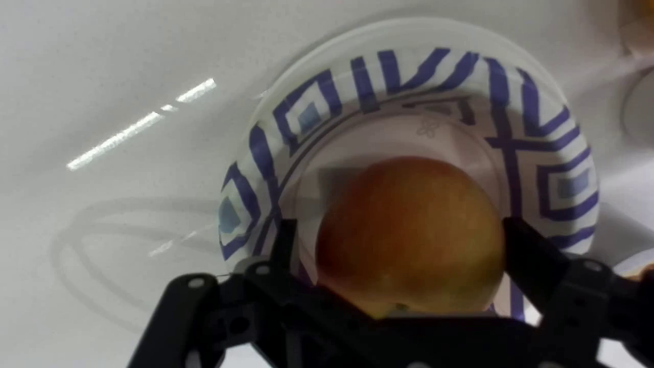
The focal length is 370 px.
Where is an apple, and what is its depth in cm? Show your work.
Location: (410, 243)
Edges: (317, 240), (502, 232)
Span in pixels = √((502 - 317)² + (240 - 232)²) = 185 px
Physical span ≈ 7.3 cm
Distance = focal length · physical span / span in pixels = 370 · 7.3 / 185 = 14.6 cm
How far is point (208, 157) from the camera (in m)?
0.173
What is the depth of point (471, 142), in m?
0.169
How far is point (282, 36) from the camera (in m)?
0.149
